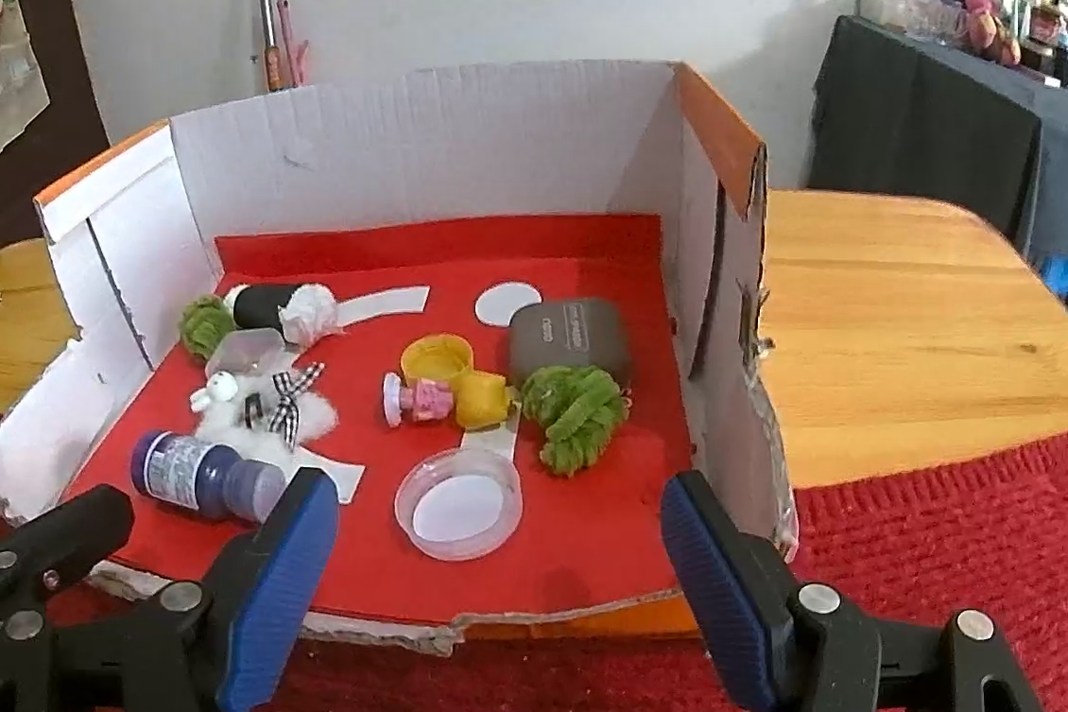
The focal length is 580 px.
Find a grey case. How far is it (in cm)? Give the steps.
Position in the image: (571, 336)
Edges: (507, 344), (628, 342)
Apparent span = sqrt((628 - 507)^2 + (344 - 342)^2) = 121 px
Real span: about 4.8 cm
Depth = focal length * real span / apparent span = 580 * 4.8 / 121 = 23.0 cm
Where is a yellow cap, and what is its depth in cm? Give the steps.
Position in the image: (439, 359)
Edges: (400, 359), (473, 359)
Apparent span = 473 - 400 = 73 px
Real span: about 3.1 cm
Depth = focal length * real span / apparent span = 580 * 3.1 / 73 = 24.6 cm
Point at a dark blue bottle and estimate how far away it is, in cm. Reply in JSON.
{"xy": [202, 469], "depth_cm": 17.5}
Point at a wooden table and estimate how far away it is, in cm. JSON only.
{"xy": [906, 331], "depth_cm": 24.6}
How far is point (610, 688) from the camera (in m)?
0.13
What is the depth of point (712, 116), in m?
0.18
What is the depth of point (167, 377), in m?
0.26
